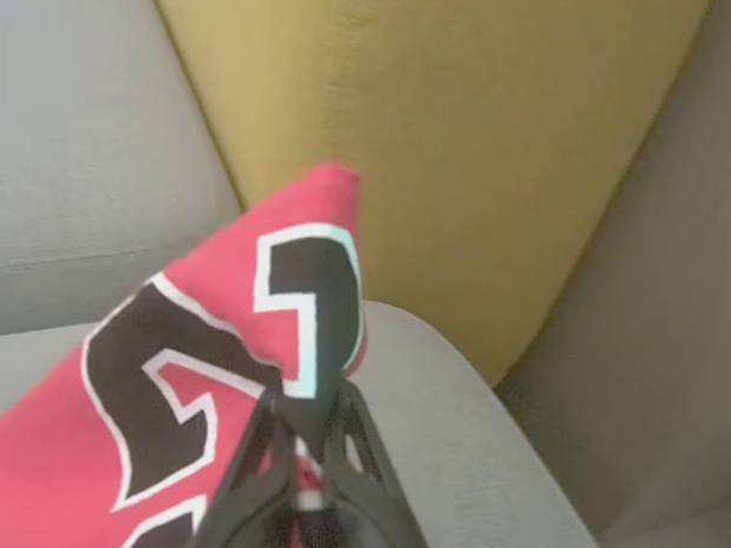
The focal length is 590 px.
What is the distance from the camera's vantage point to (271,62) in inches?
18.19

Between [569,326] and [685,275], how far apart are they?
143mm

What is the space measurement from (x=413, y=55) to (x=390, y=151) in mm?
65

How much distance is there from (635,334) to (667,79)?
228 mm

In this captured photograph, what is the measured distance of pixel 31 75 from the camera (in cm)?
60.1

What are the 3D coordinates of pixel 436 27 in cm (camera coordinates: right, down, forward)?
(4.1, -14.7, 38.1)

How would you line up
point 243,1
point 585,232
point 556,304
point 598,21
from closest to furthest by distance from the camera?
1. point 598,21
2. point 243,1
3. point 585,232
4. point 556,304

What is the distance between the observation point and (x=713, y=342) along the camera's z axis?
20.29 inches

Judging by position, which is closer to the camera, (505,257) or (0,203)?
(0,203)

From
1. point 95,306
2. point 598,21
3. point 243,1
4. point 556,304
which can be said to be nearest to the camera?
point 598,21

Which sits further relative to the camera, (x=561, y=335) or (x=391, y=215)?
(x=561, y=335)

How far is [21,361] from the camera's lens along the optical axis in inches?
12.59

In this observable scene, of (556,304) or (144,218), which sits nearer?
(144,218)

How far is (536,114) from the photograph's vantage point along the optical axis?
44.9cm

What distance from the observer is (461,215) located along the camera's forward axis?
0.485 metres

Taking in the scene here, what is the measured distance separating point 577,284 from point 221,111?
1.343ft

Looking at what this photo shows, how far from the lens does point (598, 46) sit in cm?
43.3

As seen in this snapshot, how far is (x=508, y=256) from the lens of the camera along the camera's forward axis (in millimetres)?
544

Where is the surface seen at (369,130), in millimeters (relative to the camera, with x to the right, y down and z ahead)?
(1, -97, 417)

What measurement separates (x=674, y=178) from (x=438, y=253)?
20.4cm

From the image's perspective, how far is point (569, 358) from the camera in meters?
0.656

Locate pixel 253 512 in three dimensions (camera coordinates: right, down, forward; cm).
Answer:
(-1.4, 3.1, 7.1)

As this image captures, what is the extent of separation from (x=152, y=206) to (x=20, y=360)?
20.5cm
